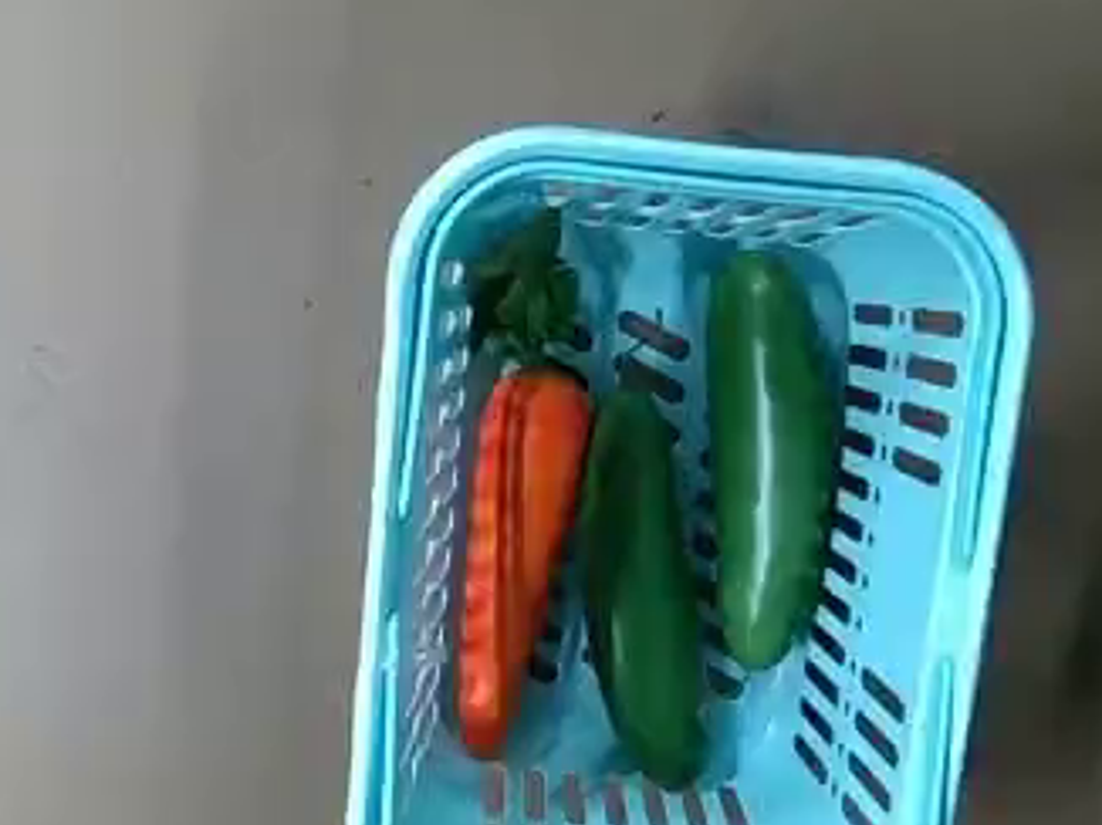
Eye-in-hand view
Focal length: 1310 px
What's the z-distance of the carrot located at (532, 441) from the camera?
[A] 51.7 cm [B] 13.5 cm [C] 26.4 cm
A
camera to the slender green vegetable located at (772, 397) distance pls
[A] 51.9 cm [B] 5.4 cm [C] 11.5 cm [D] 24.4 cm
A
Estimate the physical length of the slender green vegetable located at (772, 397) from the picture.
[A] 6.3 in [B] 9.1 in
A
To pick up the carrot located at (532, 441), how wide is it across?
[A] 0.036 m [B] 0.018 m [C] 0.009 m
A
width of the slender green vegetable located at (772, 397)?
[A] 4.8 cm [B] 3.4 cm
A
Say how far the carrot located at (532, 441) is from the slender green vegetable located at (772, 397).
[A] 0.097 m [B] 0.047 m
A
